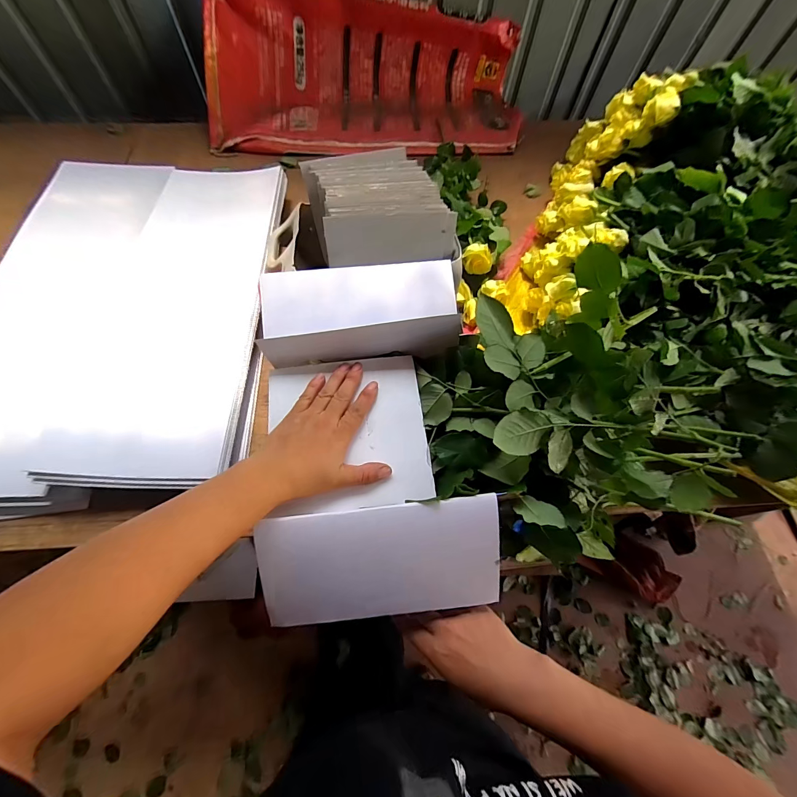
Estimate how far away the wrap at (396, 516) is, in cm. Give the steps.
Edges: (382, 265), (380, 616)
Physical size ≈ 35.3 cm
Apparent size = √((382 - 380)² + (616 - 265)²) = 351 px
Focal length ≈ 360 px
Distance = focal length · physical size / apparent size = 360 · 35.3 / 351 = 36.2 cm
